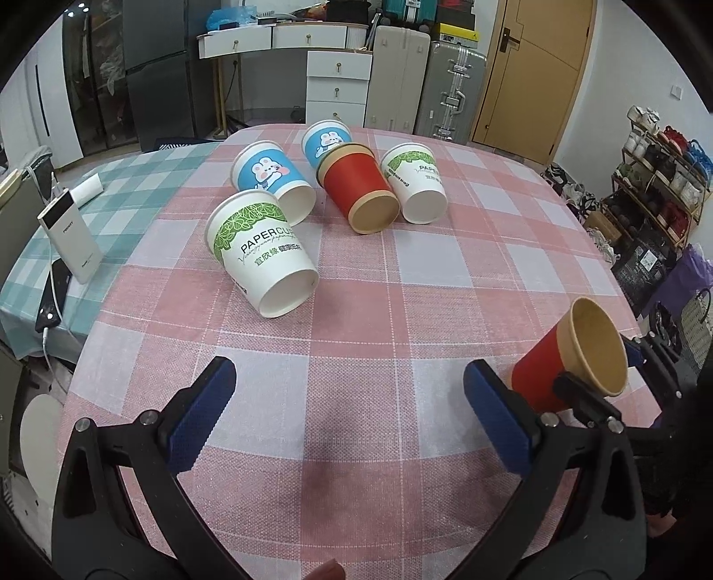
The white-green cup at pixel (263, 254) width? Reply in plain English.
The white-green cup at pixel (263, 254): about 67 millimeters.
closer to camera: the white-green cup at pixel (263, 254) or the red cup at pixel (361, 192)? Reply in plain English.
The white-green cup is in front.
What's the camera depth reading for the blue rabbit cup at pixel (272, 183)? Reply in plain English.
Estimated at 280 millimeters.
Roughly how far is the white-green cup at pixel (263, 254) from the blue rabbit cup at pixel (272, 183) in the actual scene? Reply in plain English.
Roughly 117 millimeters.
